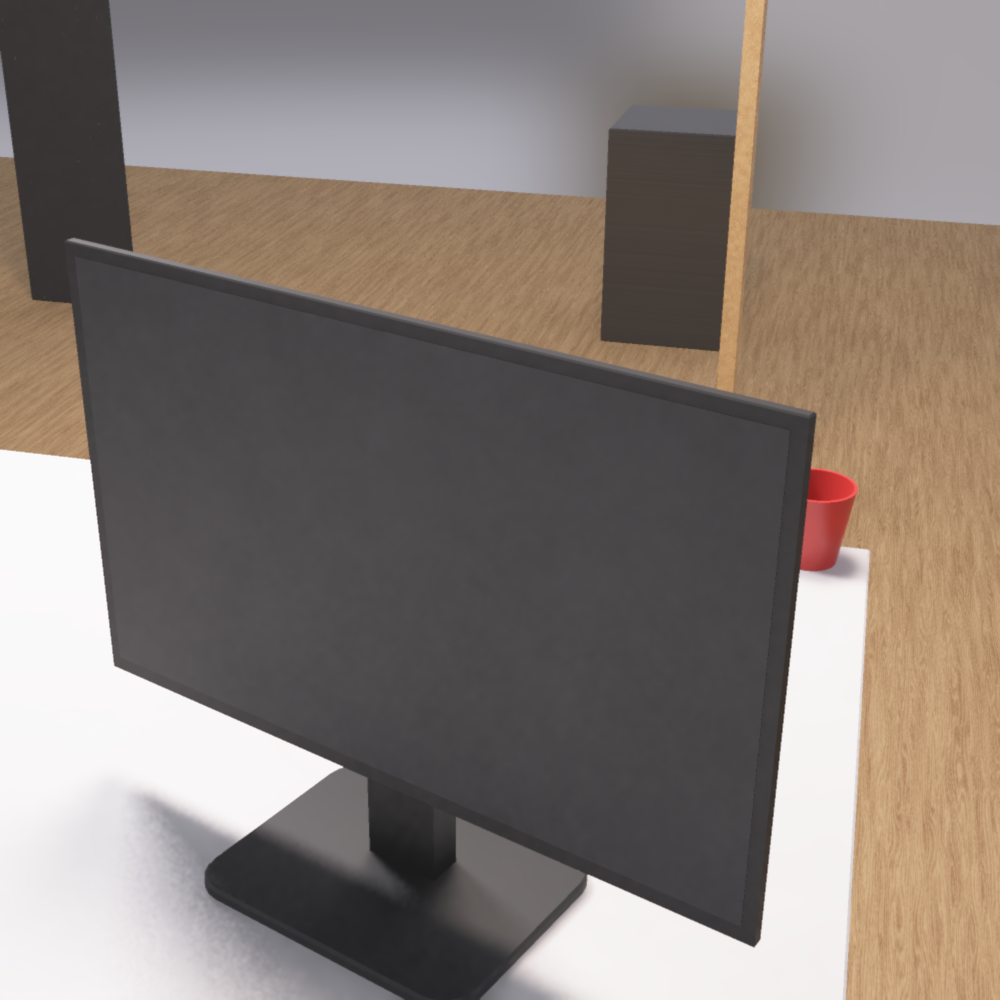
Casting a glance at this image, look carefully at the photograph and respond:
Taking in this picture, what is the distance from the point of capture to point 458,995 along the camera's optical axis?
2.967 ft

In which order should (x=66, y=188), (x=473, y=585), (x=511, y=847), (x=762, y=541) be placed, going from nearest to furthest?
(x=762, y=541)
(x=473, y=585)
(x=511, y=847)
(x=66, y=188)

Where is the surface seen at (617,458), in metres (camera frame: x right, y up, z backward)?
(0.061, 0.022, -0.780)

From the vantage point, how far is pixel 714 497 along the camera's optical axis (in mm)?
754

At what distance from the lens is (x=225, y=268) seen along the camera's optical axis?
490.3cm

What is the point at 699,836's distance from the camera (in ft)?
2.749

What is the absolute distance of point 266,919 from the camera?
96.7cm

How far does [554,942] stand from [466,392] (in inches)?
14.69

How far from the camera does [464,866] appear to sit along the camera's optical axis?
1.013 metres

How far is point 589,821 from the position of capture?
0.883 m

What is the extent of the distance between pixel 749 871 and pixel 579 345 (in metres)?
3.484

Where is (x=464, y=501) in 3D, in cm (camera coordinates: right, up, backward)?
(-2.0, -0.1, -85.1)

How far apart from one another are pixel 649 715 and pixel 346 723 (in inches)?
9.38

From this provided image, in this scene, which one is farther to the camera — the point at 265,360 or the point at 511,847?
the point at 511,847

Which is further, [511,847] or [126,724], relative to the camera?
[126,724]

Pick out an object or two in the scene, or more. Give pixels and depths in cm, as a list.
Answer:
- monitor [447,609]: 88.9 cm

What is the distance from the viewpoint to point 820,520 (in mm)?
1394

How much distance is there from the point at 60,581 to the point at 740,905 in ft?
2.594
